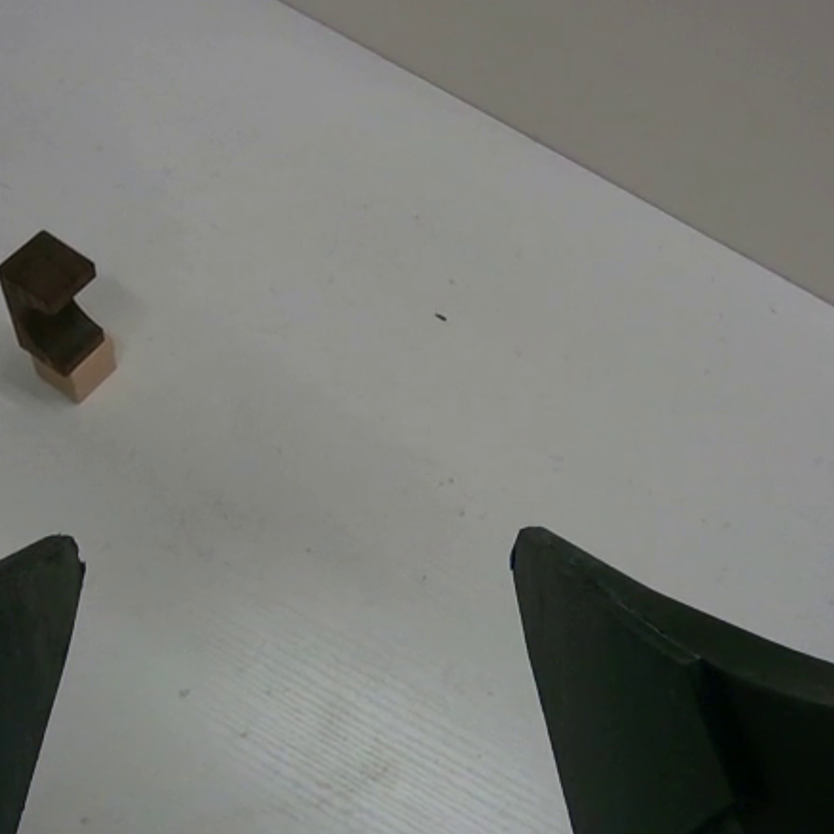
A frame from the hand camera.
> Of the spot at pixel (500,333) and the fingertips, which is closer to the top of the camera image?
the spot at pixel (500,333)
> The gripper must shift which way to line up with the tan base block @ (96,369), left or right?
left
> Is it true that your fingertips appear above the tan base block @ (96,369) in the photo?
no
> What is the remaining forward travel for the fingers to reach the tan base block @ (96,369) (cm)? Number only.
19.8
